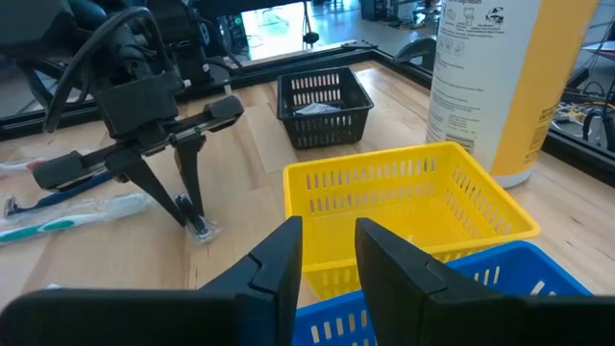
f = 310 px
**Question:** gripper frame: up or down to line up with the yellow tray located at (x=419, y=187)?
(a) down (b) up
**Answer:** a

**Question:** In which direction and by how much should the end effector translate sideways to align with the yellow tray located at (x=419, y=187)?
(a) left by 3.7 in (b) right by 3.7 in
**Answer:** b

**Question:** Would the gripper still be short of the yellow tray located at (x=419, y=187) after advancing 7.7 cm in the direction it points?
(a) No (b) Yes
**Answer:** b

